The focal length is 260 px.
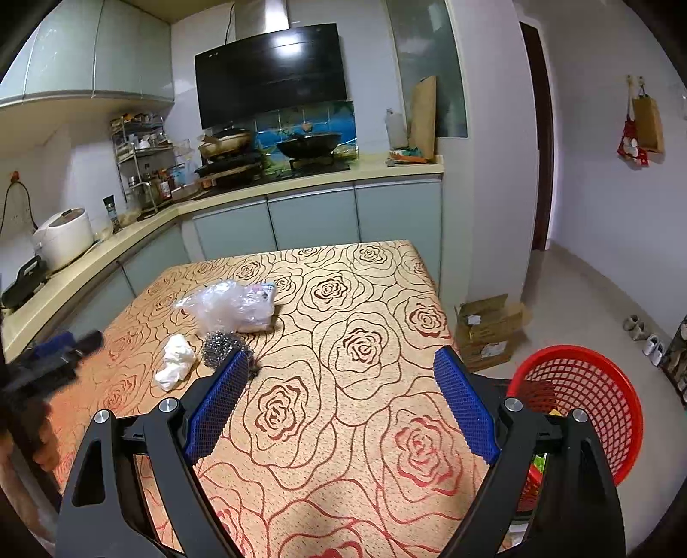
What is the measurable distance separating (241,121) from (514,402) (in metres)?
1.694

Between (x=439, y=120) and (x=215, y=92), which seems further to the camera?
(x=215, y=92)

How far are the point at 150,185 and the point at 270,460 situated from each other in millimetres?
1373

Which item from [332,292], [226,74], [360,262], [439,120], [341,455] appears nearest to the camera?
[341,455]

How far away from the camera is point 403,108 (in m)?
1.307

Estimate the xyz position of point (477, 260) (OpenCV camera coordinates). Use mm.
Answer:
(518, -81, 913)

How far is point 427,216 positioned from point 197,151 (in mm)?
1396

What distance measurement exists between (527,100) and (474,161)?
0.365 meters

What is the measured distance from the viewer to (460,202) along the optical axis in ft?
2.948

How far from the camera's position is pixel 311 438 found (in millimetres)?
210

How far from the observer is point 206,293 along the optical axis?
318 millimetres

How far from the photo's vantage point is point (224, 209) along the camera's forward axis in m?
1.021

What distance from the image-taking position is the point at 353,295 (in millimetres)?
406

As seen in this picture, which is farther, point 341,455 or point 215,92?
point 215,92

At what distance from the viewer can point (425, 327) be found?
0.320 m

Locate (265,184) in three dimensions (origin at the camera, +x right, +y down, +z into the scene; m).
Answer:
(-0.317, -0.406, 1.019)

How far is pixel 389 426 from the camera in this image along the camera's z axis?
0.692 feet

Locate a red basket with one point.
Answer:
[588, 395]
